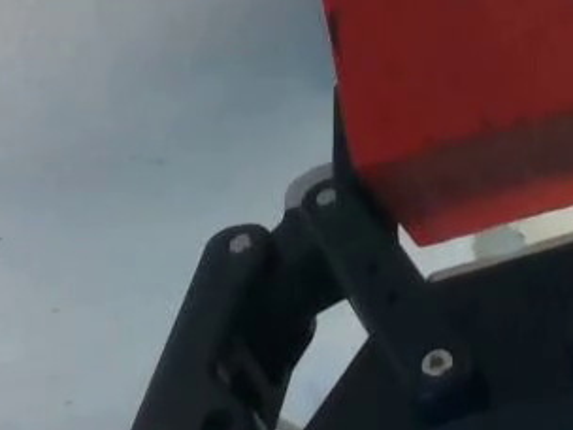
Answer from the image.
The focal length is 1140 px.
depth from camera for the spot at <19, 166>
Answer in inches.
12.7 inches.
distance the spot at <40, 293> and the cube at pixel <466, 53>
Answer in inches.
Just about 9.8 inches.
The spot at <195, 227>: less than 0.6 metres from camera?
Yes.
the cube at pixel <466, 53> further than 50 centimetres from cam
No.
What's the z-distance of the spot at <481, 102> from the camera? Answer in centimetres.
That's 20.7 centimetres.
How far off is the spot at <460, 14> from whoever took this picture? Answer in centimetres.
I'd say 21.6 centimetres.
